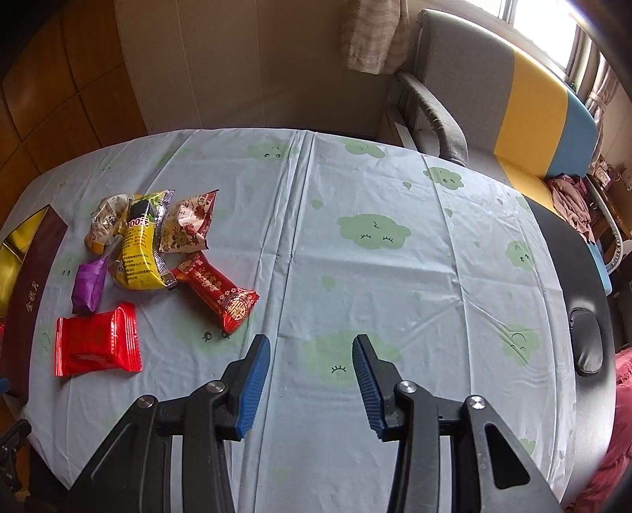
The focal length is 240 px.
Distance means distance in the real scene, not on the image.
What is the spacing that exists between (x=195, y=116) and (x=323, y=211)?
134.7cm

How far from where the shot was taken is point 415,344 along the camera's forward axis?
0.173 meters

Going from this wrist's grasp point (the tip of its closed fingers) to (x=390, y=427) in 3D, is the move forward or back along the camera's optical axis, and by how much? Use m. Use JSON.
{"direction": "back", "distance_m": 0.067}

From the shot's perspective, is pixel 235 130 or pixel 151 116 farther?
pixel 151 116

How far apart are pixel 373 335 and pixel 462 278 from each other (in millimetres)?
112

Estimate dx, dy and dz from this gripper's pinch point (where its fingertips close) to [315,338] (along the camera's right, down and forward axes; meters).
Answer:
(0.003, 0.009, 0.044)

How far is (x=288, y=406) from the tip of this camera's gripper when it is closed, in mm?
58

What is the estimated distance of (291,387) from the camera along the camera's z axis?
0.155 metres

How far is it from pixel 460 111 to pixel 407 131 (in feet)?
0.768

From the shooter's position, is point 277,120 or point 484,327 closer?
point 484,327

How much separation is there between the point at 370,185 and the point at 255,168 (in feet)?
0.440

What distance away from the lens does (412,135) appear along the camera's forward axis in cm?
71.5

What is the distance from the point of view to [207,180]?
9.81 inches

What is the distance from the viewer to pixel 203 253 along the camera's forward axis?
0.667ft

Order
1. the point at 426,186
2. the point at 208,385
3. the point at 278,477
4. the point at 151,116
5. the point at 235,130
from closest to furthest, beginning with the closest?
the point at 208,385 → the point at 278,477 → the point at 426,186 → the point at 235,130 → the point at 151,116

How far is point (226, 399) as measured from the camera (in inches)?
2.87

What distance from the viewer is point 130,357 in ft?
0.478

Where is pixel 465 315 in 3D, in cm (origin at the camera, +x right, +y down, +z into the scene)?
(13.8, 3.6, 18.4)

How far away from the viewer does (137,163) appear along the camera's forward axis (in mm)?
279

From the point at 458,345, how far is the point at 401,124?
0.892 meters

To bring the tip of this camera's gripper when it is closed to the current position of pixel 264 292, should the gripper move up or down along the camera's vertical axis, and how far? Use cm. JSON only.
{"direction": "up", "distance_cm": 2.3}

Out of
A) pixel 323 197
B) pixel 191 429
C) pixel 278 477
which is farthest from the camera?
pixel 323 197

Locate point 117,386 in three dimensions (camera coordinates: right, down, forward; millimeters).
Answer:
(-159, 92, 138)

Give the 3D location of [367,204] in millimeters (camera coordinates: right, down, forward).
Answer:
(60, -74, 239)

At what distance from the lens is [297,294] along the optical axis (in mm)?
190

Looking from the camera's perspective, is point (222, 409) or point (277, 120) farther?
point (277, 120)

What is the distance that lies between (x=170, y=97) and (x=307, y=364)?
4.960 feet
